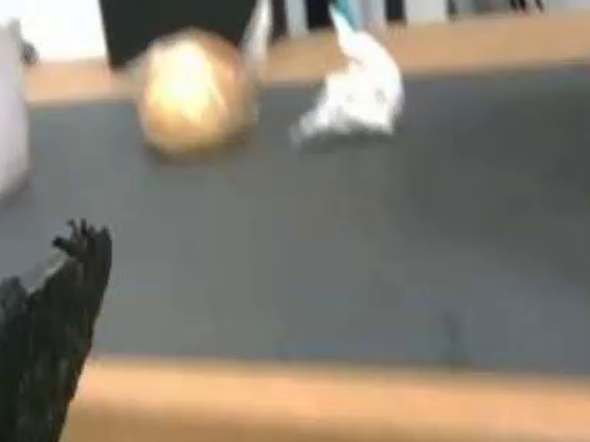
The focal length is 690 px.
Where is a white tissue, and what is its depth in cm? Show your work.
Pixel: (364, 93)
Edges: (326, 78), (402, 103)
Size in the image = sqrt((402 - 326)^2 + (103 - 78)^2) = 80 px
Real size: about 5.7 cm
Depth = focal length * real size / size in the image = 690 * 5.7 / 80 = 49.2 cm
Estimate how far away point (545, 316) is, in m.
0.29
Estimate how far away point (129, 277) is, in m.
0.37
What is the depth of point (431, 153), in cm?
45.9
